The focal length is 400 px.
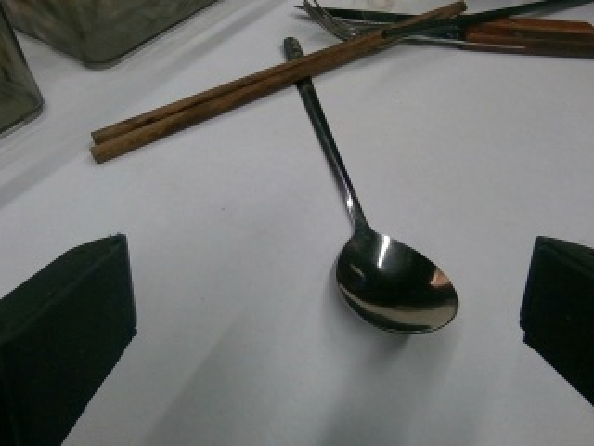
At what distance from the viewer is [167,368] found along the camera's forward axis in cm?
11.9

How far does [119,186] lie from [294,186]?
0.070 m

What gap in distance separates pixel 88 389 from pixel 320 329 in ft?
0.253

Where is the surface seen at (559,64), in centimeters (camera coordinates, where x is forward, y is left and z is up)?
(25.5, -16.6, 10.1)

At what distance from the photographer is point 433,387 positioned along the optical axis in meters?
0.125

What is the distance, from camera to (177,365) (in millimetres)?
120

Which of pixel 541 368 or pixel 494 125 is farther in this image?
pixel 494 125

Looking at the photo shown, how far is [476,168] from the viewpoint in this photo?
0.615 ft

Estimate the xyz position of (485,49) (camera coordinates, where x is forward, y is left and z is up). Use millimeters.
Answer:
(254, -119, 110)

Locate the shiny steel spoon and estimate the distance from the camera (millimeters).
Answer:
(394,283), 130 millimeters

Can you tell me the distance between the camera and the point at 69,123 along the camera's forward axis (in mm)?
175

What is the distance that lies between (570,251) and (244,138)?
137 millimetres

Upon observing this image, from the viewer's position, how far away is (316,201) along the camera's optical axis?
0.164 metres

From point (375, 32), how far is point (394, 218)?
0.126 metres

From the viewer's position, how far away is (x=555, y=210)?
0.579 feet

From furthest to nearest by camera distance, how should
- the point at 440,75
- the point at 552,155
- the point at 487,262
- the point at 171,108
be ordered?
the point at 440,75
the point at 552,155
the point at 171,108
the point at 487,262

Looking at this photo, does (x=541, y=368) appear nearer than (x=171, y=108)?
Yes

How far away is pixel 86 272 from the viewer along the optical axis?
6.7 cm
